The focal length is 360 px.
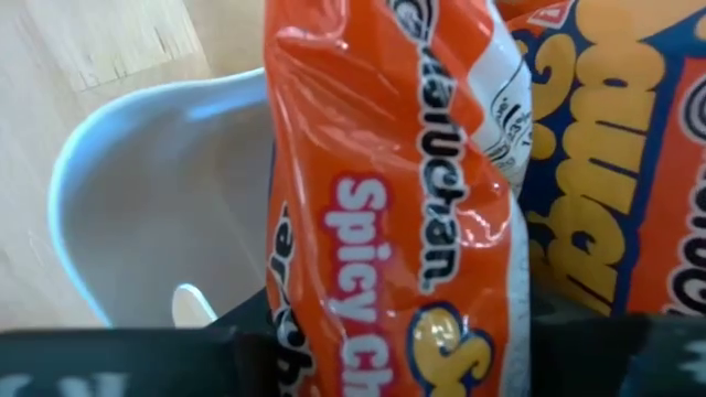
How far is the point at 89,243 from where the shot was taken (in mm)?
130

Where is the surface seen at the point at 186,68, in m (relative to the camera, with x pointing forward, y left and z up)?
(0.126, 0.058, 0.045)

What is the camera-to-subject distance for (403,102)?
2.29 inches

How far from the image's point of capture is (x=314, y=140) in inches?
2.25

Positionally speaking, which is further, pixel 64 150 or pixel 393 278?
pixel 64 150

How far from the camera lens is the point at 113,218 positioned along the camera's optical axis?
0.436 ft

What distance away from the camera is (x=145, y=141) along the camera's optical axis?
0.130m

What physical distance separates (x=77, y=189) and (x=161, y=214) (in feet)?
0.093

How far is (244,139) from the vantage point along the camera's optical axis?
134 mm

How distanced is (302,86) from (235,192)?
0.304 feet

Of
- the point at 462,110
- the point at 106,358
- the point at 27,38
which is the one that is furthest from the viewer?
the point at 27,38

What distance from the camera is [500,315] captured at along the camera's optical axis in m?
0.057

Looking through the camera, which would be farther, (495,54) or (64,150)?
(64,150)

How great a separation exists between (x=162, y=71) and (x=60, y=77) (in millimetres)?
32

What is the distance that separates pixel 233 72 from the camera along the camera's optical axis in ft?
0.422

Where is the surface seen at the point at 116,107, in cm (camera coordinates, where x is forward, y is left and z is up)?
(12.2, 8.0, 3.0)

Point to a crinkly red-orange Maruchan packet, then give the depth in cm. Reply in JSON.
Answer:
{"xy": [393, 210], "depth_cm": 5.6}
